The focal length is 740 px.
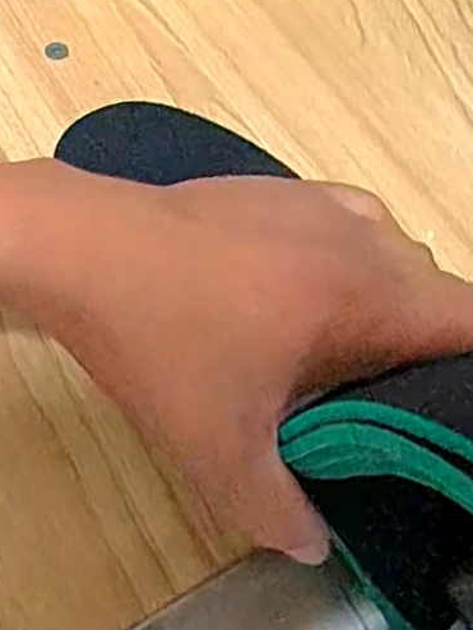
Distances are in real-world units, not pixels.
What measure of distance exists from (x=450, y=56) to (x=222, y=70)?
0.111 metres

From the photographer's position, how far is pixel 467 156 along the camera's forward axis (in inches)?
13.06

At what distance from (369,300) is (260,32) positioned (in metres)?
0.196

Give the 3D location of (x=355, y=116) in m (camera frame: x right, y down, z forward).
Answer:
(0.053, -0.089, 0.332)

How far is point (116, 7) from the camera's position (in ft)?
1.095

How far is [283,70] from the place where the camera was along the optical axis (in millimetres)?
335

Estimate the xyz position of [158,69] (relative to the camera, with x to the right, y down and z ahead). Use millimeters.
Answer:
(-35, -111, 324)

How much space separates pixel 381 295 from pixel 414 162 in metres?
0.152

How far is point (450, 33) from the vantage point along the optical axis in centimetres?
36.1

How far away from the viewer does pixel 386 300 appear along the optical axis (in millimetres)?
195

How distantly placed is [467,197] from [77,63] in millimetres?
181

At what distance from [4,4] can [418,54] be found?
0.650ft

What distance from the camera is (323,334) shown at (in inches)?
7.32

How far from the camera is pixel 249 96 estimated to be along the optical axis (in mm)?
327

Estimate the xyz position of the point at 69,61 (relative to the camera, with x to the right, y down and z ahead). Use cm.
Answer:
(-7.6, -11.5, 32.1)

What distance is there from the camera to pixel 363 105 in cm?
33.5

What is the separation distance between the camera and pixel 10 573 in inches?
9.50
